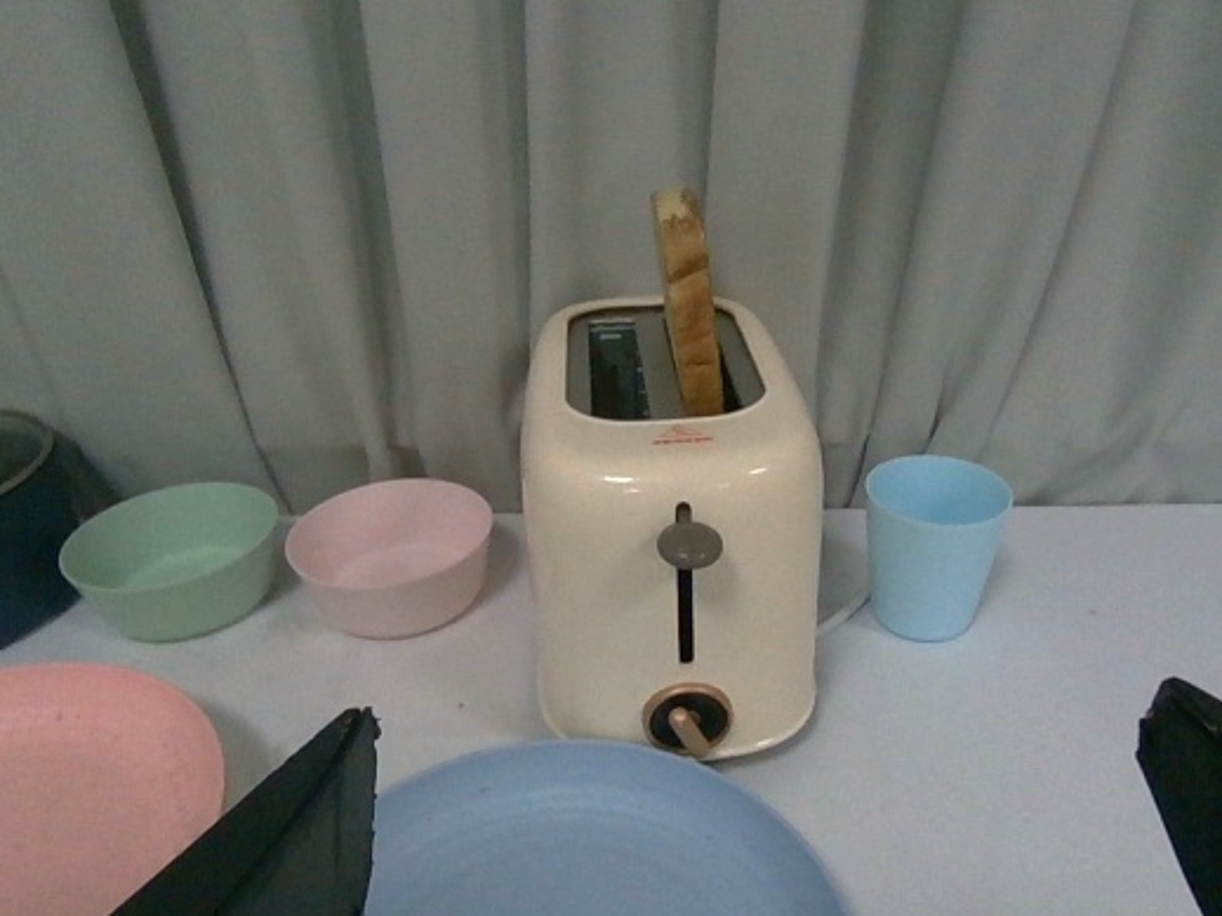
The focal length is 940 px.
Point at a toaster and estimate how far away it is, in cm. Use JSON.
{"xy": [674, 526], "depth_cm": 35.8}
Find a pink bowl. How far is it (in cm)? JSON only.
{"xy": [392, 556], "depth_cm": 58.9}
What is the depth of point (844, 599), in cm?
55.3
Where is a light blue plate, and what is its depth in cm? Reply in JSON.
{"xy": [580, 898], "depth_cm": 37.3}
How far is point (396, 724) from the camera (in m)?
0.471
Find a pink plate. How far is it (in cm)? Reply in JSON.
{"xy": [50, 785], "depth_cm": 43.1}
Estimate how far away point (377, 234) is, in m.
0.526
